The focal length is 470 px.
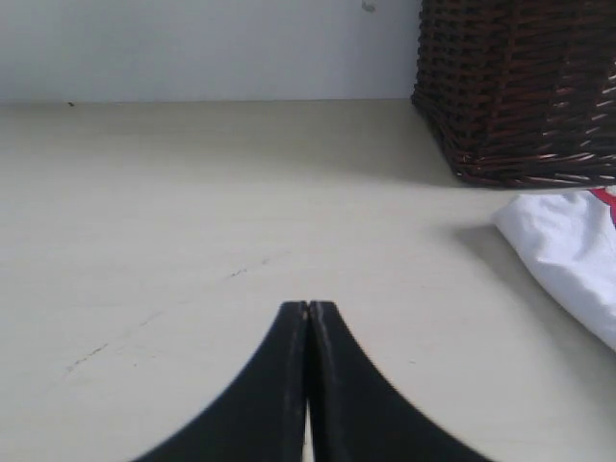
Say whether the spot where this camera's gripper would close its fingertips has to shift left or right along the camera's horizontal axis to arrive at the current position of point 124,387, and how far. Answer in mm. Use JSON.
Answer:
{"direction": "left", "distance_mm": 115}

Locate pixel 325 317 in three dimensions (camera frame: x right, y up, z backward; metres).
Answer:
(0.004, -0.024, -0.105)

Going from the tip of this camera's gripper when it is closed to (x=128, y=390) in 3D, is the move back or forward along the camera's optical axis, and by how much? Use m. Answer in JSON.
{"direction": "forward", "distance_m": 0.179}

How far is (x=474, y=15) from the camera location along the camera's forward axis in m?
0.427

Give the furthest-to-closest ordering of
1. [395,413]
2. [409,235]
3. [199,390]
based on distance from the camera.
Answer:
[409,235]
[199,390]
[395,413]

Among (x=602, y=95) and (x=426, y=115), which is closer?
(x=602, y=95)

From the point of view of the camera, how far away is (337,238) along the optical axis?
1.381 ft

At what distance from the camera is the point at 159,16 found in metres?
0.600

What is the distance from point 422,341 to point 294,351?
10.27 inches

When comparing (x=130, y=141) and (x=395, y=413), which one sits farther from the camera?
(x=130, y=141)

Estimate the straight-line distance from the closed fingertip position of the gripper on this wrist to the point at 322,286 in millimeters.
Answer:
254

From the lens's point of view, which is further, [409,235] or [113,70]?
[113,70]

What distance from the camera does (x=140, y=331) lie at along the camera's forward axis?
0.336 meters

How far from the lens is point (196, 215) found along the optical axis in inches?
17.72

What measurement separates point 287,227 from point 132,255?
135mm

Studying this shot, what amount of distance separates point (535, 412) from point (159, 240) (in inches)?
12.31

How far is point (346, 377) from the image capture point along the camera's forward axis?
0.081 meters

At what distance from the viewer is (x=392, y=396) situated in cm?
7.6

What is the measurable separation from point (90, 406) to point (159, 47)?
47.4 cm

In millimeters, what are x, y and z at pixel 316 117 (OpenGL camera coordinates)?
(13, 122, -631)

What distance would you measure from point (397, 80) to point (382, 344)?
444mm

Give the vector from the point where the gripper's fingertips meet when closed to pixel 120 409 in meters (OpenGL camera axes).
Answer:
(-0.113, -0.088, -0.169)

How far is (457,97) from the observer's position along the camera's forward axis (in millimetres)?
488

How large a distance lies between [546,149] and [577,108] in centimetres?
4.6

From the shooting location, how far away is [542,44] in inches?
16.02

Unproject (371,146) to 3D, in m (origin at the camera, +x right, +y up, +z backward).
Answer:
(0.077, 0.075, -0.563)

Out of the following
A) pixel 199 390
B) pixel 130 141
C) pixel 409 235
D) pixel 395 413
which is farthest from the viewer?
pixel 130 141
